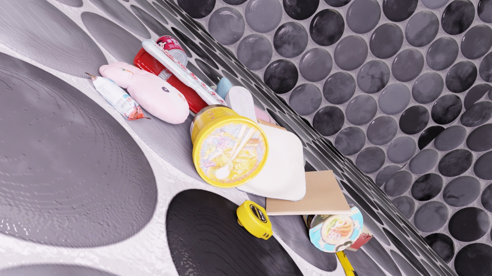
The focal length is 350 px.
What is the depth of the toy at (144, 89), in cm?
59.8
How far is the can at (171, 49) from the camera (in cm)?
90.6
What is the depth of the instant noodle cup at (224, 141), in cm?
58.3
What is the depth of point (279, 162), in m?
0.672
